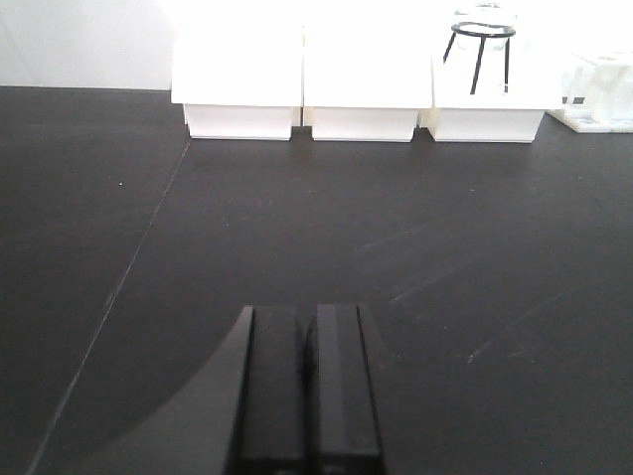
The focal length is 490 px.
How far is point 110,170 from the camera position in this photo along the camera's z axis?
20.70 inches

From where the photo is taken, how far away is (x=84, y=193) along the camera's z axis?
48.0 centimetres

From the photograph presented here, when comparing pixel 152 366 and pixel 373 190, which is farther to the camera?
pixel 373 190

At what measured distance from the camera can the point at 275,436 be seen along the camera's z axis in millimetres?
77

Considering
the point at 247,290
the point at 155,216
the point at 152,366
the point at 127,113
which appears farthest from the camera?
the point at 127,113

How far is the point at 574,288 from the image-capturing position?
1.263 feet

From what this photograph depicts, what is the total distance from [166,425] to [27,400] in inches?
10.20

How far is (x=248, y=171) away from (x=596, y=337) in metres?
0.36

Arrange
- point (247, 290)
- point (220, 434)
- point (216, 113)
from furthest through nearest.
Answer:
point (216, 113)
point (247, 290)
point (220, 434)

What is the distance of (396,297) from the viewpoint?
0.37m

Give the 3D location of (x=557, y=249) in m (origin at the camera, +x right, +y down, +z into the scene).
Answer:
(0.207, 0.010, 0.429)

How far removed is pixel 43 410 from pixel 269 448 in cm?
25.6

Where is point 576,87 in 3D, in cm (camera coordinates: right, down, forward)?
(37.1, -21.4, 70.4)

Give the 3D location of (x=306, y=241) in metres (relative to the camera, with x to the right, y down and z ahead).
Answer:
(-0.009, 0.004, 0.424)

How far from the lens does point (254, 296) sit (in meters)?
0.36

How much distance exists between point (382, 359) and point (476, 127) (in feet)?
1.90

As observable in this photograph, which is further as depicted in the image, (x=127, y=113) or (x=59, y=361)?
(x=127, y=113)

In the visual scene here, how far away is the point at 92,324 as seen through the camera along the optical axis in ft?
1.09

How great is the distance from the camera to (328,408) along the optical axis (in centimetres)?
8.0

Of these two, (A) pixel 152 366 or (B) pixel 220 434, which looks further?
(A) pixel 152 366

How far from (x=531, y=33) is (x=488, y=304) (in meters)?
0.46

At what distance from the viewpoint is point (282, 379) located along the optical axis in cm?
8.9

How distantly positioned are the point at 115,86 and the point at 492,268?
2.122ft
